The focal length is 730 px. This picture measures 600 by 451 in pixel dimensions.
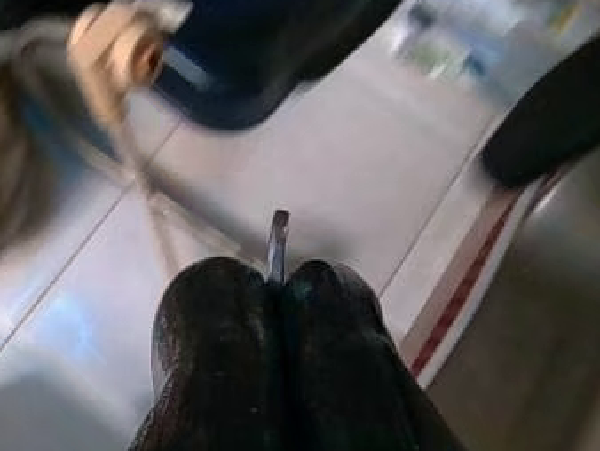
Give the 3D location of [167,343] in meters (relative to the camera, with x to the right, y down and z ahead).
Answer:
(-0.015, 0.014, 0.081)

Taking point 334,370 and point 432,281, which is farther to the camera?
point 432,281

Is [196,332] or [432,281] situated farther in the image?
[432,281]

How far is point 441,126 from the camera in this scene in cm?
70.9

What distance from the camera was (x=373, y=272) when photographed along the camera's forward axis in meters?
0.65

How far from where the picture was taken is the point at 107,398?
569mm

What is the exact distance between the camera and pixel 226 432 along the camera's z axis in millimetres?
61

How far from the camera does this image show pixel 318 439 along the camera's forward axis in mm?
64

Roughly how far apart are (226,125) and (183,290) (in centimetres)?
56.5

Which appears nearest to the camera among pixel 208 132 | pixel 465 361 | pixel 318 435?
pixel 318 435

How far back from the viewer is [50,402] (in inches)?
22.02

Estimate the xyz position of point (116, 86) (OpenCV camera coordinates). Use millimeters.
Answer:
(-119, -89, 454)

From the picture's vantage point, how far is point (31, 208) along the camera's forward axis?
0.60 metres

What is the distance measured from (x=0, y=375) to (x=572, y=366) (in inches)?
17.81

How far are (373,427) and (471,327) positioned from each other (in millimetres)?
508

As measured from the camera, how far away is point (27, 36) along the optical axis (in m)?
0.49

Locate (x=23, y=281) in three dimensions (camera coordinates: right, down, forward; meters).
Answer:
(-0.234, 0.048, 0.580)

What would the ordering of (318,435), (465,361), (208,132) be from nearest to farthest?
1. (318,435)
2. (465,361)
3. (208,132)

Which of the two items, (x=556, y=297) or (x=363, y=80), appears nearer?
(x=556, y=297)

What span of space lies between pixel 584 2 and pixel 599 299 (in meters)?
0.29

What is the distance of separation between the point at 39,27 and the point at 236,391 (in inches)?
18.38

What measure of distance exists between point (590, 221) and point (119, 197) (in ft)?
1.26

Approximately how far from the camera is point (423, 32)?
604 mm
